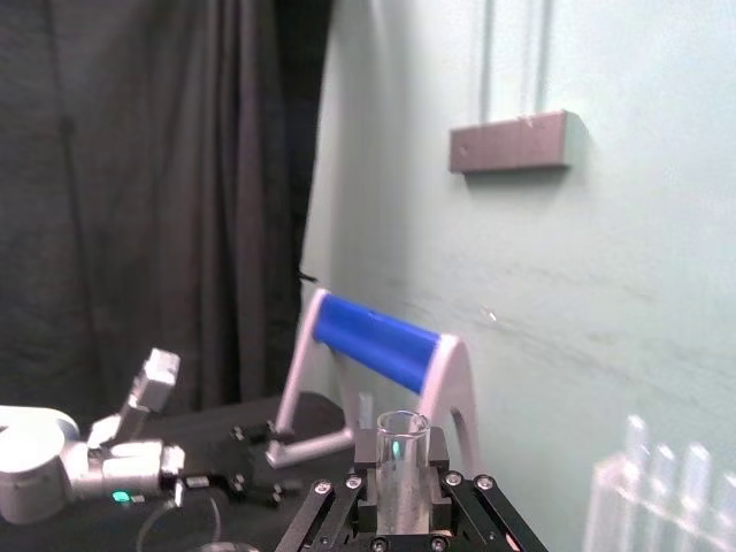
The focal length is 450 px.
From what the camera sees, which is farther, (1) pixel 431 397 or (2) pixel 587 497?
(2) pixel 587 497

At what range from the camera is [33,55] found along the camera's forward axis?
104.1cm

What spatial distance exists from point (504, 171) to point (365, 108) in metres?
0.542

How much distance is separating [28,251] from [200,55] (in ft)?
2.116

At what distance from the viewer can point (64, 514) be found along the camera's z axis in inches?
22.73

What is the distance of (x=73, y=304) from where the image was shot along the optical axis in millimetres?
1159

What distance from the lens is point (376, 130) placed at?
121.3 cm

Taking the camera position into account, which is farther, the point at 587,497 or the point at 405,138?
the point at 405,138

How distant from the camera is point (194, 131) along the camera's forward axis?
115.1 cm

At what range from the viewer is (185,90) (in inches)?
45.82

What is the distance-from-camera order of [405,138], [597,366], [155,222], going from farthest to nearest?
1. [155,222]
2. [405,138]
3. [597,366]

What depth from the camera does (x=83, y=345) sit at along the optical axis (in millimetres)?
1184

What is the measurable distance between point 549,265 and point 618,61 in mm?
335

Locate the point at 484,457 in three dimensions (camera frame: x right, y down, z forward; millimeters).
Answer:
(239, 371, 961)

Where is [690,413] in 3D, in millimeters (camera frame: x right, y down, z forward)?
(449, 184, 633)

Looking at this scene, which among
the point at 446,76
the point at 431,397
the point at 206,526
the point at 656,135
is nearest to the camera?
the point at 431,397

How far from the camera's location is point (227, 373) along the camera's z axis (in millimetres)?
1153

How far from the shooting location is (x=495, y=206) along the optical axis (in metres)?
0.899

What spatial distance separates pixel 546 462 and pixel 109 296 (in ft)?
3.670

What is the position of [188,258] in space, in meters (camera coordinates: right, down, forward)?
(-0.484, -0.066, 1.186)

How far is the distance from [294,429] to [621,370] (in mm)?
560

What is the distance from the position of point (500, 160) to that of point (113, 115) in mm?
951

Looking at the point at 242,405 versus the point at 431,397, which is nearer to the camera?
the point at 431,397
